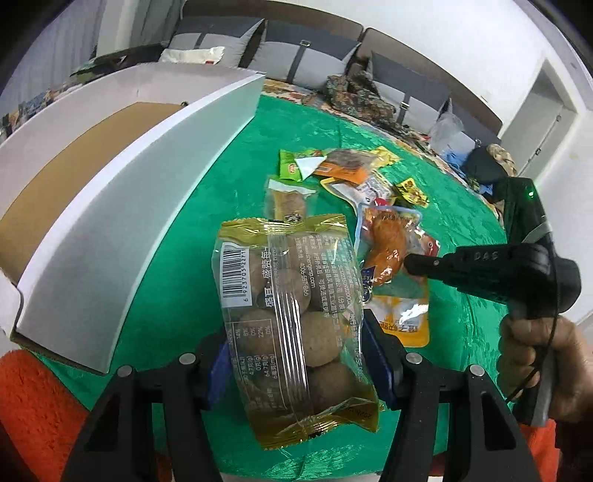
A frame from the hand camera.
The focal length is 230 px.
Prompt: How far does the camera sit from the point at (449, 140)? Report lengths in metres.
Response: 1.10 metres

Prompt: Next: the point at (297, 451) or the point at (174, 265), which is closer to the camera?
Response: The point at (297, 451)

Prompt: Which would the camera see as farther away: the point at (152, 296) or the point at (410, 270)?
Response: The point at (410, 270)

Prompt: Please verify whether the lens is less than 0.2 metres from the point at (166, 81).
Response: No

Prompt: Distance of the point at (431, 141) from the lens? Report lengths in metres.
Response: 1.09 metres

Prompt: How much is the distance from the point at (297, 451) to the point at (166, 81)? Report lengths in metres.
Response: 0.61 metres

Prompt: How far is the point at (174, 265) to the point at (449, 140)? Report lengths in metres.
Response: 1.60 metres

